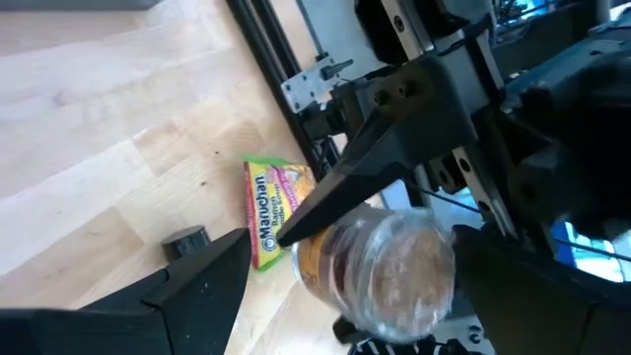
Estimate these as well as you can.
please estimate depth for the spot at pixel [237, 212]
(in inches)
It's 16.0 inches away.
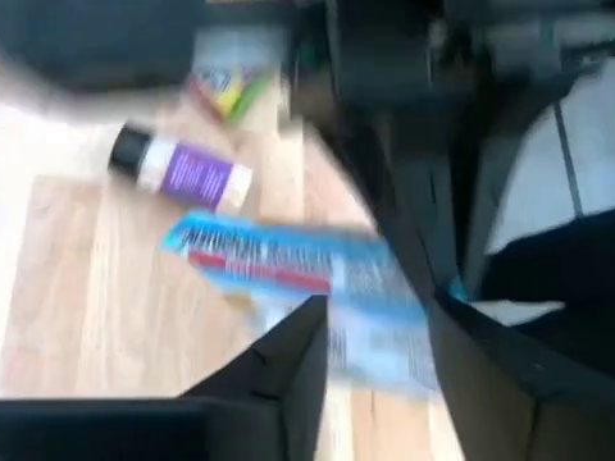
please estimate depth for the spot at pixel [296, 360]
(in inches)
It's 2.7 inches away.
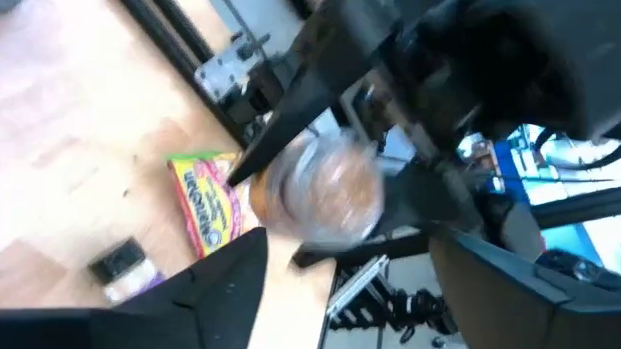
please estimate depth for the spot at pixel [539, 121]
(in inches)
It's 4.4 inches away.
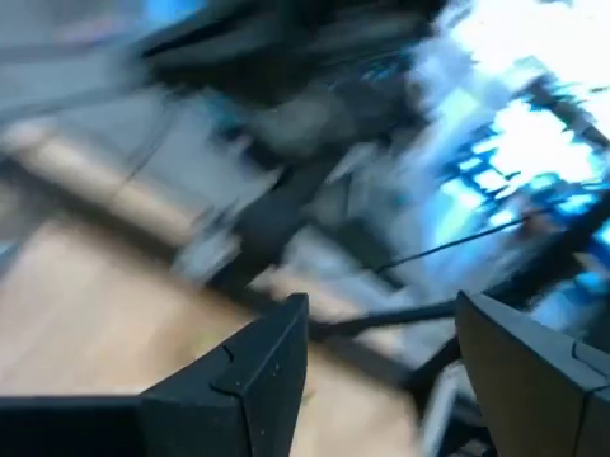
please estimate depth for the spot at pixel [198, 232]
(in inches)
It's 26.8 inches away.
